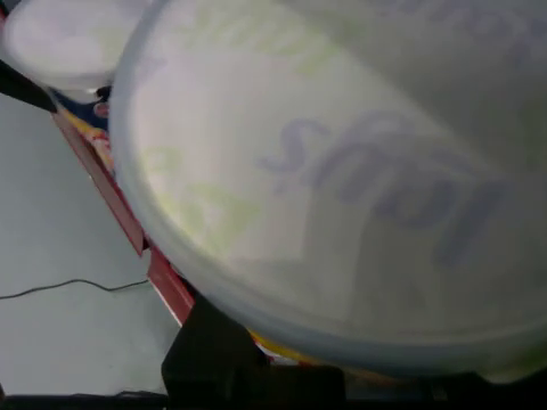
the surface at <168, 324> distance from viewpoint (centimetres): 123
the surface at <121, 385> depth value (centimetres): 116
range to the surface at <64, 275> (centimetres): 135
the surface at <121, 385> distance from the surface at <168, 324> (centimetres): 21
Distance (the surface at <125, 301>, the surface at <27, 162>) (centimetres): 76
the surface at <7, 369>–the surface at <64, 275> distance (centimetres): 31
